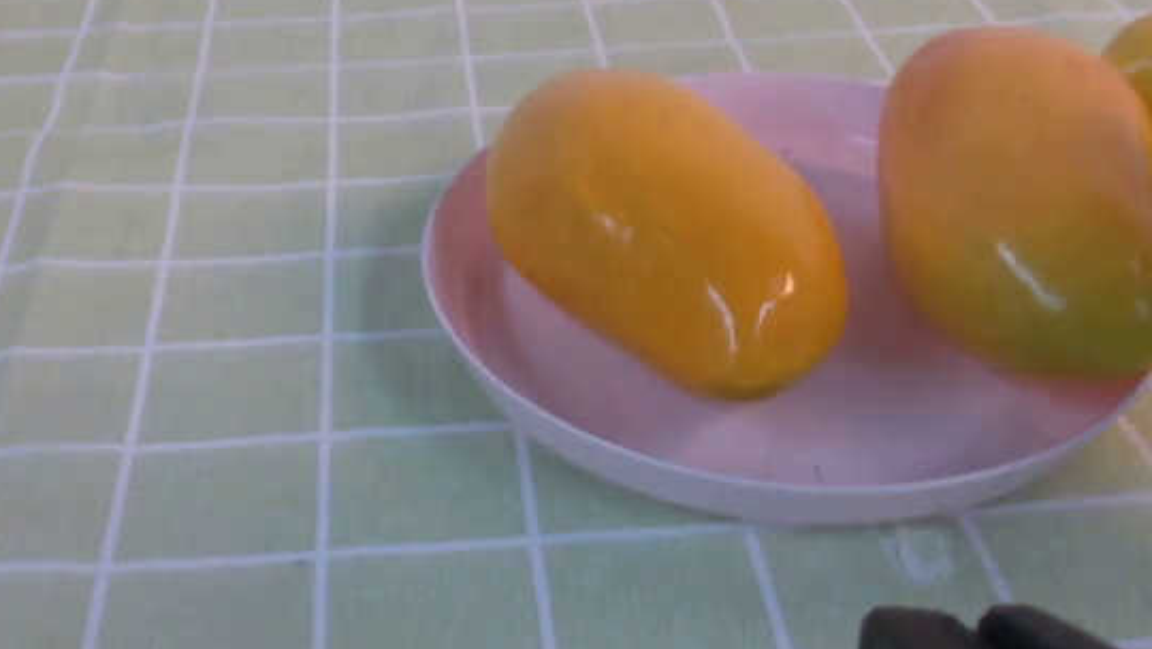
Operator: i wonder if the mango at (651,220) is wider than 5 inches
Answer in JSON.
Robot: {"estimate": false}
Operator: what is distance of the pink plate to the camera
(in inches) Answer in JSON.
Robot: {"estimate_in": 12.4}
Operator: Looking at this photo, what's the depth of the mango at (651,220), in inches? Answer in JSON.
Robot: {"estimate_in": 11.7}
